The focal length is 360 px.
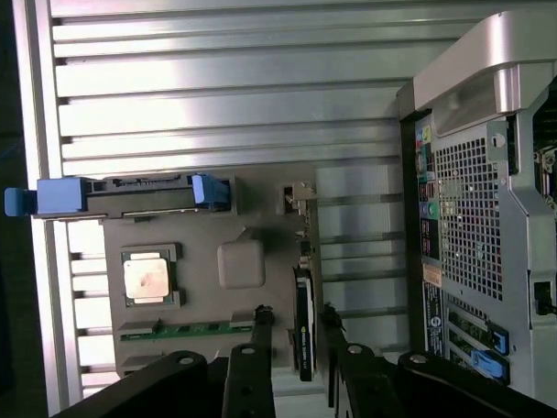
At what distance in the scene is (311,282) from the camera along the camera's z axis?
0.297 m

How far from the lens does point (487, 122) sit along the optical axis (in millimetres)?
223

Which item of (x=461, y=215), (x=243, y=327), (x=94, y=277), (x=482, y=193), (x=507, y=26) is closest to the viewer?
(x=507, y=26)

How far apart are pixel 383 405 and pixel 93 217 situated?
20.4 cm

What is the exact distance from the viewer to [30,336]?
1.209 metres

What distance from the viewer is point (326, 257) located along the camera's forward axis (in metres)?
0.376

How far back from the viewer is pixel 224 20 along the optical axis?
37.0 centimetres

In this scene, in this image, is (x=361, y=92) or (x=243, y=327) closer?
(x=243, y=327)

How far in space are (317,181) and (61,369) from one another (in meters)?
0.331

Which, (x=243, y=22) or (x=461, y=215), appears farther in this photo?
(x=243, y=22)

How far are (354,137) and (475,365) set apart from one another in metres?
0.231

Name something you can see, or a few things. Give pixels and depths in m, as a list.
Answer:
- grey holder tray [253,209]: 0.368 m
- gpu [303,341]: 0.297 m

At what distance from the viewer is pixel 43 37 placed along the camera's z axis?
1.209 ft

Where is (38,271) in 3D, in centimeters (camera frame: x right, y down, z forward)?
(-24.9, 6.5, 36.9)

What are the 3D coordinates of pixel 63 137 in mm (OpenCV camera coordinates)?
(-223, -75, 373)

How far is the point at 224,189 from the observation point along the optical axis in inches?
12.11

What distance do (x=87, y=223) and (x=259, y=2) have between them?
0.288 m

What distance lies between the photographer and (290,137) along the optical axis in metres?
0.373
